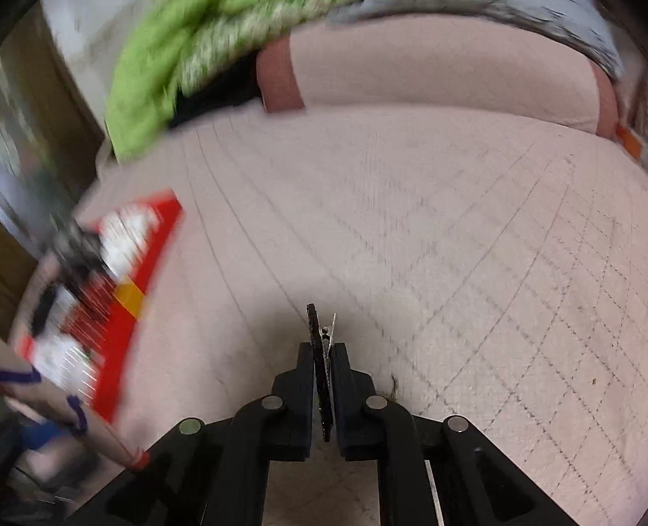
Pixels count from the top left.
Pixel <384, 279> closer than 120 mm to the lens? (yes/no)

No.

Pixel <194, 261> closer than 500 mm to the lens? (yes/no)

Yes.

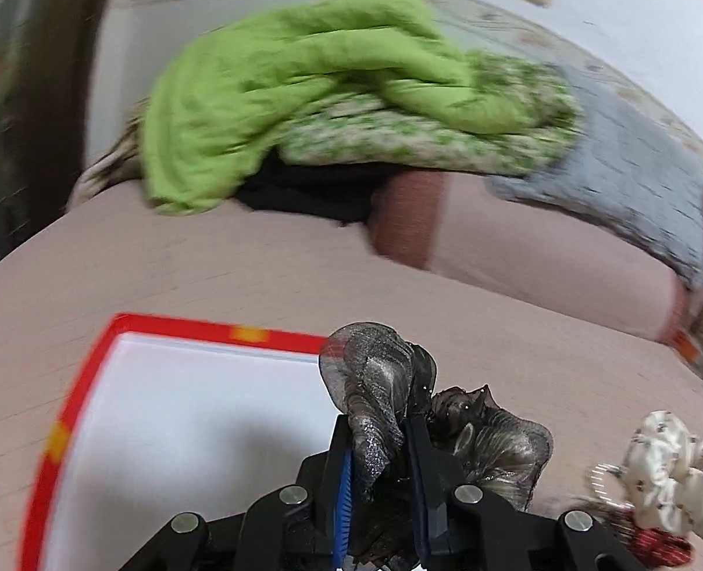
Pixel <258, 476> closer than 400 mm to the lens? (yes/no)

Yes.

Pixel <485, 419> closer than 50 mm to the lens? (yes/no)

No.

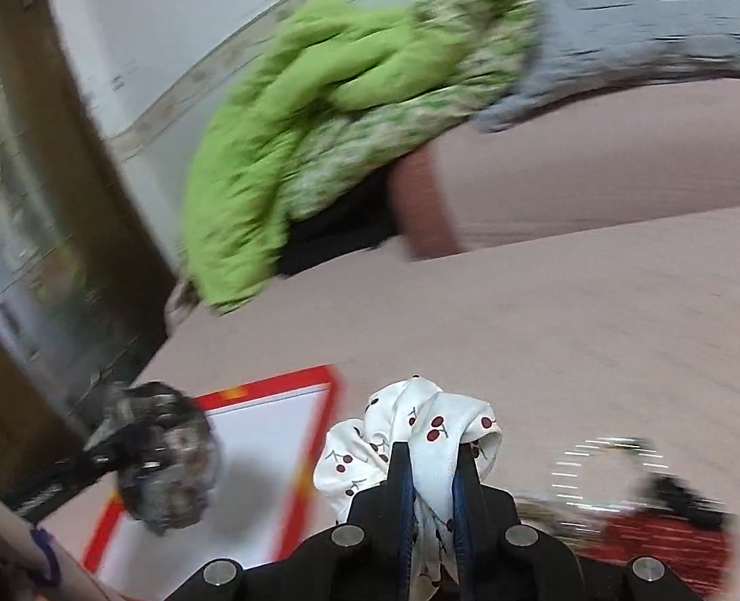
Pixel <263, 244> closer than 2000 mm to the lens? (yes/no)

Yes.

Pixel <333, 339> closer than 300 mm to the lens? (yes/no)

No.

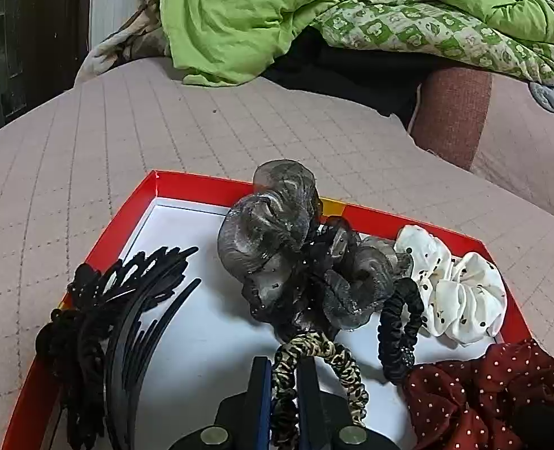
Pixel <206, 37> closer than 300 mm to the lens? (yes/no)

No.

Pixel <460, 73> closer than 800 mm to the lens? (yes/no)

Yes.

